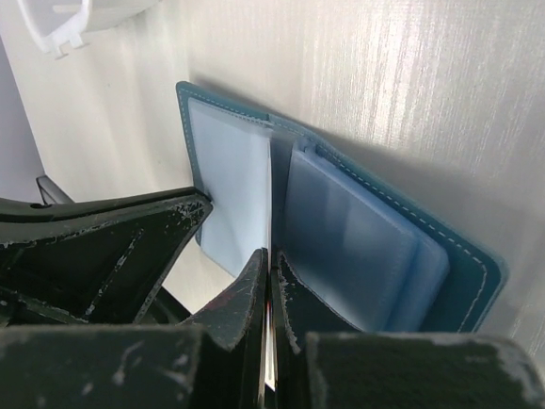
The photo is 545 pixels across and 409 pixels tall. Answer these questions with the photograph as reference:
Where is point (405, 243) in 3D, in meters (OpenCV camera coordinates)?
(0.039, 0.011, 0.107)

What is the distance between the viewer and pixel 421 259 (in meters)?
0.106

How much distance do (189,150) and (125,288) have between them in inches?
3.02

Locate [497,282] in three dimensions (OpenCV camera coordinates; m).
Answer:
(0.059, 0.020, 0.095)

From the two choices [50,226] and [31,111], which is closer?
[50,226]

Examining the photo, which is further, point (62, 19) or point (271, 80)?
point (62, 19)

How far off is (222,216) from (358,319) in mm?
90

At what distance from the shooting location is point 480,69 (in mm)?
88

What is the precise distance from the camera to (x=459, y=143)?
0.098 m

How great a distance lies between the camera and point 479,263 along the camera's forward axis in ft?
0.320

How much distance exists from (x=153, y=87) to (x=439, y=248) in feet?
0.586

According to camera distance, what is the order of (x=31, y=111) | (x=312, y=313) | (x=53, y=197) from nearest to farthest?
(x=312, y=313) < (x=31, y=111) < (x=53, y=197)

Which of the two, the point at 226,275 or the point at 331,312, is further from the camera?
the point at 226,275

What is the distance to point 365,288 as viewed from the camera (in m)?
0.126

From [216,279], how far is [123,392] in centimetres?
21.5

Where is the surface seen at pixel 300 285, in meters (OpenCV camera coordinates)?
(0.008, 0.022, 0.103)

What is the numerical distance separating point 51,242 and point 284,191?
0.103 m

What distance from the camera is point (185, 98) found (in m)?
0.178

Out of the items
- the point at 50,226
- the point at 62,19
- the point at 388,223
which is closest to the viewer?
the point at 388,223

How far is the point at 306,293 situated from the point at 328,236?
40mm

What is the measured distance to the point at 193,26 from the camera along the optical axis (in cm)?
16.7

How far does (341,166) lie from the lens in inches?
4.90

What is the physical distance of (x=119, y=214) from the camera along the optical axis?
177 mm
